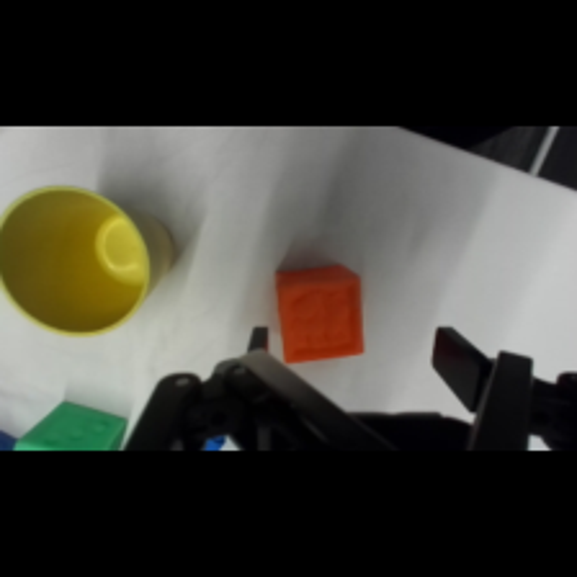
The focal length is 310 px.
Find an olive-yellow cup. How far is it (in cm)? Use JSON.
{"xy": [75, 264], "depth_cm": 21.2}
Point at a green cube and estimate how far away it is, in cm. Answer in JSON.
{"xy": [68, 428], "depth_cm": 23.8}
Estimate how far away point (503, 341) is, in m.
0.273
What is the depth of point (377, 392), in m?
0.276
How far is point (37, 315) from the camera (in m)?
0.169
